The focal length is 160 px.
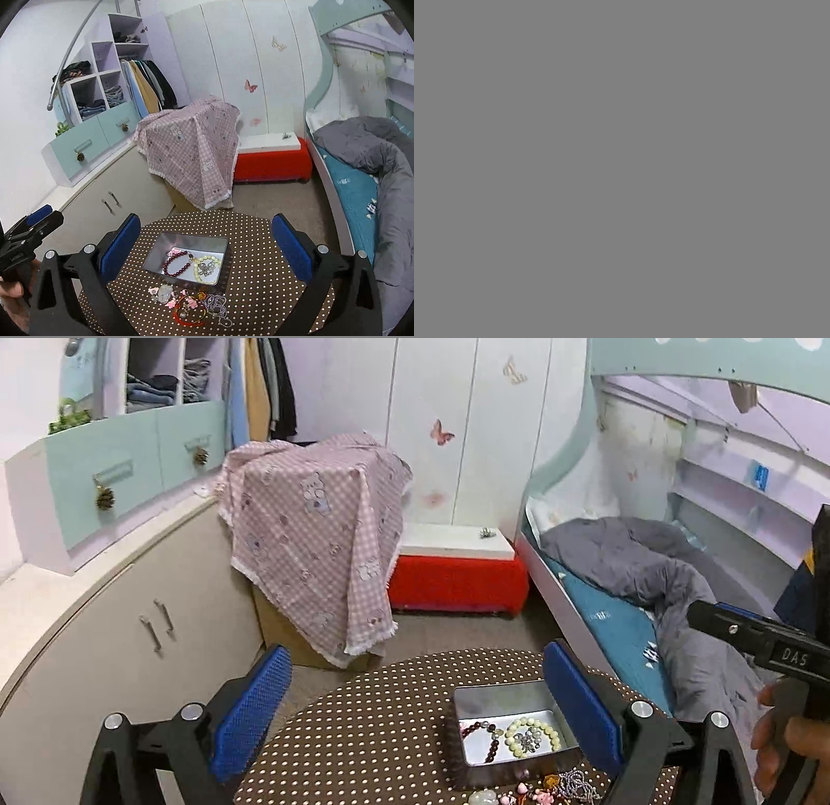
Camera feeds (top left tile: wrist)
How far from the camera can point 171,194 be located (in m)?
1.368

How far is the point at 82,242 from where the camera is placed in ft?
1.982

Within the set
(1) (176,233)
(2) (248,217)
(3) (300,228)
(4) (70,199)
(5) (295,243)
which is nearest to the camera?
(5) (295,243)

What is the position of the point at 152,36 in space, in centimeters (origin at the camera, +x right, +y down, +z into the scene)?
(-53.8, -132.9, 117.9)

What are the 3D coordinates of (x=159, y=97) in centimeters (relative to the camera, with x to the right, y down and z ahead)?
(-41.4, -62.0, 129.7)

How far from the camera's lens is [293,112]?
135.6 centimetres

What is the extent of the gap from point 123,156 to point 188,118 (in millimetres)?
479

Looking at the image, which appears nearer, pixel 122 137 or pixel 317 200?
pixel 122 137

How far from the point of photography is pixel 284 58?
1.094 m

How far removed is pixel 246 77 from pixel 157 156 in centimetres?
106.6

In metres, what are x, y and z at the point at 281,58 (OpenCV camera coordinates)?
(0.672, -0.977, 1.107)

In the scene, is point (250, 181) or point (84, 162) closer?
point (84, 162)

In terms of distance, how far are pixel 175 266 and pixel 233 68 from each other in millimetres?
1538

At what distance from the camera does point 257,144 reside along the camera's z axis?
1.403 metres

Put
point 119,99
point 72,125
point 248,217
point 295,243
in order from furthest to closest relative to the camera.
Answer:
point 119,99, point 72,125, point 248,217, point 295,243

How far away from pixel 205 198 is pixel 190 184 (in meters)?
0.173

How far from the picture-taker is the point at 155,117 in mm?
1170

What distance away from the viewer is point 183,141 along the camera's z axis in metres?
1.006

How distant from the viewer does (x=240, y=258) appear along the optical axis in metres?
0.288

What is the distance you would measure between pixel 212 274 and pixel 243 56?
1.570 meters

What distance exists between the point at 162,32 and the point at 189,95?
2.518ft

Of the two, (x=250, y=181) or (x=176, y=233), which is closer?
(x=176, y=233)

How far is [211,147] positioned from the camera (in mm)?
995
